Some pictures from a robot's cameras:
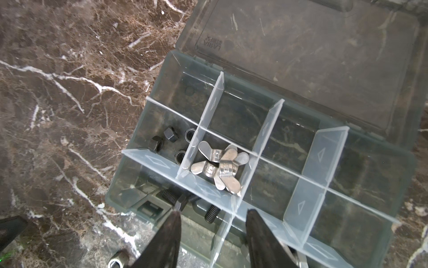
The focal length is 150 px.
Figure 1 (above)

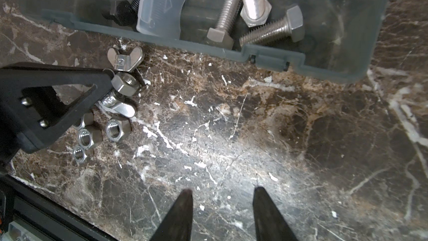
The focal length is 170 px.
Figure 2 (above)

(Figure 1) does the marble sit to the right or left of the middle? Left.
